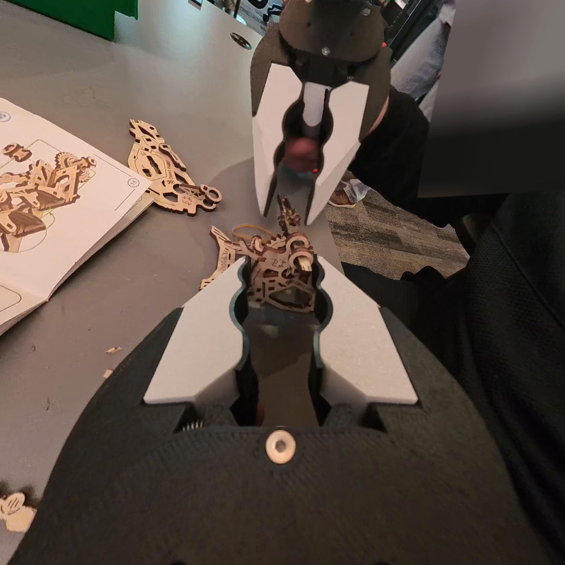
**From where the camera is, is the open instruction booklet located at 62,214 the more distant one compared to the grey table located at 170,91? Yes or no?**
No.

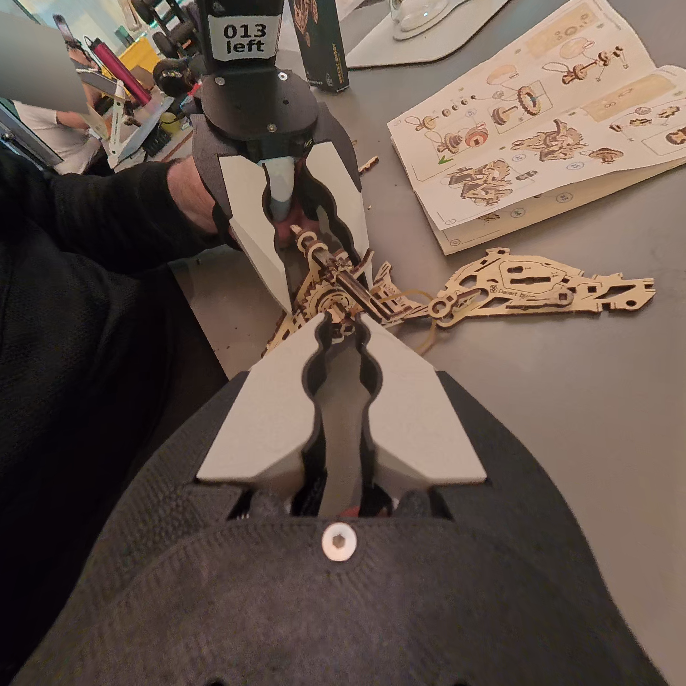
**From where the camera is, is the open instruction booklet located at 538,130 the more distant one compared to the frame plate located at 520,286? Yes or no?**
Yes.

